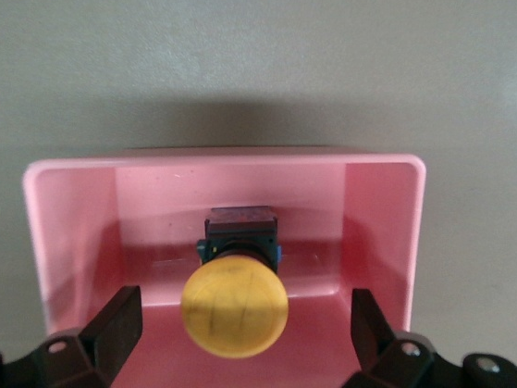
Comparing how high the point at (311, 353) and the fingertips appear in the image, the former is lower.
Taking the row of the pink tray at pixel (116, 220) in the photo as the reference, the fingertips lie below it.
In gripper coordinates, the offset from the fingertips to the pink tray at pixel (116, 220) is 3 in left, 1 in up and 1 in forward.
